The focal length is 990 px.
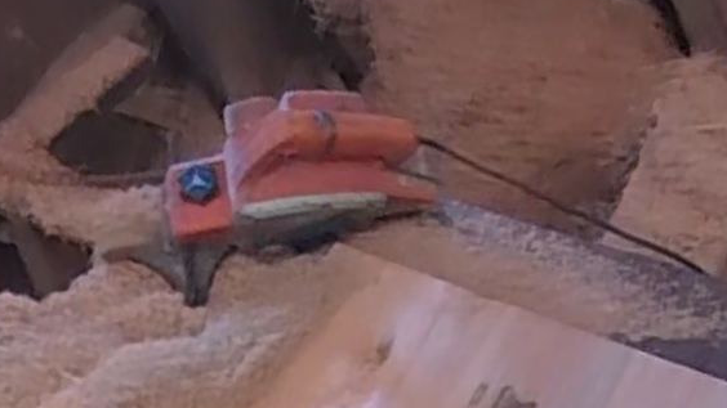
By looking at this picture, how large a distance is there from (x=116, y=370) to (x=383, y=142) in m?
0.31

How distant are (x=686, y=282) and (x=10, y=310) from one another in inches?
25.79

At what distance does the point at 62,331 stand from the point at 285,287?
0.21 m

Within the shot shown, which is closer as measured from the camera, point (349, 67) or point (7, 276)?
point (7, 276)

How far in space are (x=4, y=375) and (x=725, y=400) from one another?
617 millimetres

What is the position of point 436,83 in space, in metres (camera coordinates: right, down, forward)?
(0.120, -0.199, 1.622)

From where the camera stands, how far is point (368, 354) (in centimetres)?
87.4

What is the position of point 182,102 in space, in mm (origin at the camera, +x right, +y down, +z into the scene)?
(-375, -212, 2083)

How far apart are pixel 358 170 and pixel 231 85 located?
3.760 feet

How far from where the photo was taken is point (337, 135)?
3.024 feet

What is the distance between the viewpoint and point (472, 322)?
87.2cm

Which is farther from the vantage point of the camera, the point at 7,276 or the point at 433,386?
the point at 7,276

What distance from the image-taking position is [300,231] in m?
0.97

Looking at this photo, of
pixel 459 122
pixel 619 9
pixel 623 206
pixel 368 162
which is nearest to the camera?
pixel 368 162

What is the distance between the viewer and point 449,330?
2.859ft

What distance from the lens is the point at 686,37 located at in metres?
1.94

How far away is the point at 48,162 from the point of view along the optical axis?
1.33 metres

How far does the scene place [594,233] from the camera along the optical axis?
1.03 meters

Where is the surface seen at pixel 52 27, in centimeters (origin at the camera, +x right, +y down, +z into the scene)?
(-56.9, -32.4, 184.9)

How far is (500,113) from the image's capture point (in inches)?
63.60

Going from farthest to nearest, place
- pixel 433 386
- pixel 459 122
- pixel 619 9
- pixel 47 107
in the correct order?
1. pixel 619 9
2. pixel 459 122
3. pixel 47 107
4. pixel 433 386

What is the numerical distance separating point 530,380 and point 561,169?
2.787ft

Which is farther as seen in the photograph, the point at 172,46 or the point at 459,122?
the point at 172,46
